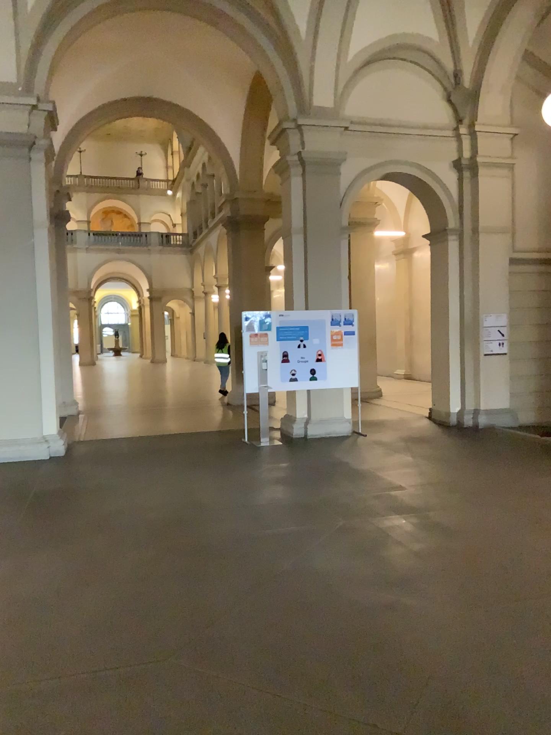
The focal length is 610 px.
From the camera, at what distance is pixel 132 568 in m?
4.10

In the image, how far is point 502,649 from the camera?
297 centimetres

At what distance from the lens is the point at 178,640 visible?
3119 mm

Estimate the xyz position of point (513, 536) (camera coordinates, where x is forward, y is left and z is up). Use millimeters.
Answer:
(4496, -1765, -1308)

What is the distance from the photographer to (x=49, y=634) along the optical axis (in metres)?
3.22

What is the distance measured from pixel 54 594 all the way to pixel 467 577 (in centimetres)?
255

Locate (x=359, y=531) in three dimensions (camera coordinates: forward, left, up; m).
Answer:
(4.75, -0.66, -1.34)

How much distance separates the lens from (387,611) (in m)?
3.39

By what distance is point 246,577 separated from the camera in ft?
12.9

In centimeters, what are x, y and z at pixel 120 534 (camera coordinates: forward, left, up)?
(480, 121, -137)

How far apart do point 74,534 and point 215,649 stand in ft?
7.18

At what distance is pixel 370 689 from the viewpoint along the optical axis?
266cm

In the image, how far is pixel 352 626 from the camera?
324 cm

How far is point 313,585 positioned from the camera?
377 centimetres
